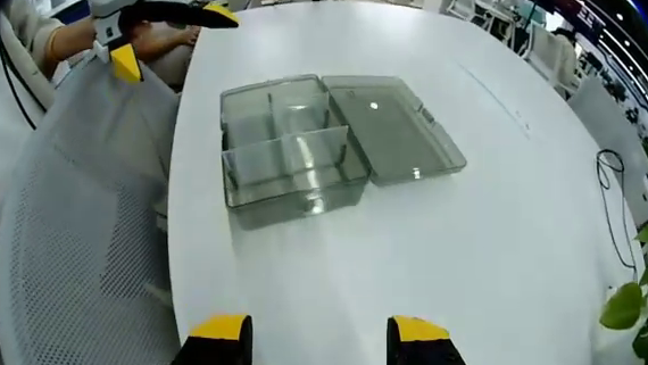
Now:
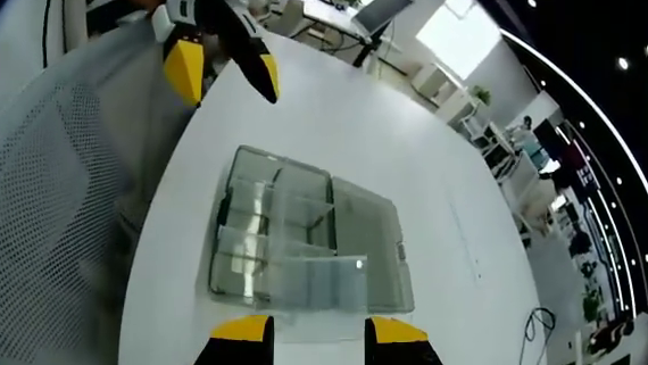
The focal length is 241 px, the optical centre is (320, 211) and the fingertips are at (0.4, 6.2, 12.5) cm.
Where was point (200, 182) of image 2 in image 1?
[206, 140]
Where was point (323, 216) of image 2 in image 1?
[328, 110]
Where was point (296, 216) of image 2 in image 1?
[302, 123]
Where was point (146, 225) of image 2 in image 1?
[170, 198]
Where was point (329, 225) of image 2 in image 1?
[336, 115]
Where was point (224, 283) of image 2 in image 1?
[243, 196]
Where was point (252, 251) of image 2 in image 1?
[263, 160]
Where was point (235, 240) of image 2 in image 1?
[243, 156]
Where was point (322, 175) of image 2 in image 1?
[310, 79]
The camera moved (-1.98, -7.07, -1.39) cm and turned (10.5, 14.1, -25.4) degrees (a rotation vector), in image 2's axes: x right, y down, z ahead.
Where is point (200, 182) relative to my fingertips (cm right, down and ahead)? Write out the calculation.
Match in image 1: (206, 140)
Lens distortion: too large to triangulate
Estimated depth ≈ 25.5 cm
Right of the camera ≈ -13.9 cm
Down from the camera ≈ -3.4 cm
From the fingertips = (right, down, depth) − fingertips = (-13.9, -3.4, 25.5) − (0.4, 6.2, 12.5) = (-14.3, -9.6, 13.0) cm
Would the fingertips close on that exact spot? no
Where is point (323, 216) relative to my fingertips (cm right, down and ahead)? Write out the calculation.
Match in image 1: (328, 110)
Lens distortion: too large to triangulate
Estimated depth ≈ 27.4 cm
Right of the camera = (x − centre x) × depth ÷ focal length = (323 − 320) × 27.4 ÷ 241 = 0.3 cm
Down from the camera = (y − centre y) × depth ÷ focal length = (216 − 211) × 27.4 ÷ 241 = 0.6 cm
From the fingertips = (right, down, depth) − fingertips = (0.3, 0.6, 27.4) − (0.4, 6.2, 12.5) = (-0.1, -5.6, 14.9) cm
Would the fingertips close on that exact spot? no
